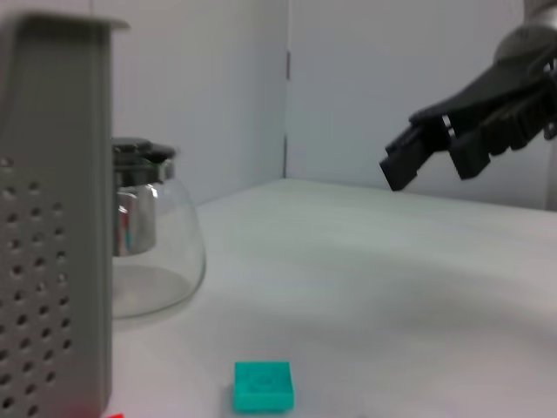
**By how much does the camera's distance to pixel (132, 35) exceed its distance to pixel (325, 403)? (Unit: cm) Return JSON.**
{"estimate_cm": 27.2}

**From this vantage point, how far off is pixel (473, 228)? (Unit: cm) Return JSON.**
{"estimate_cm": 62.6}

**Give the 3D distance separating pixel (325, 403) and pixel (105, 314). (Unit: cm) Return JSON.**
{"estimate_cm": 12.9}

**Which would the camera see as farther away: pixel (64, 230) or pixel (105, 314)? Return JSON.**
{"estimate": "pixel (105, 314)"}

**Next: pixel (67, 53) or pixel (149, 401), which is closer to the camera? Return JSON.**
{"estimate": "pixel (67, 53)"}

**How much is the distance from pixel (132, 35) to pixel (473, 228)? (Unit: cm) Return JSON.**
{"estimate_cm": 43.9}

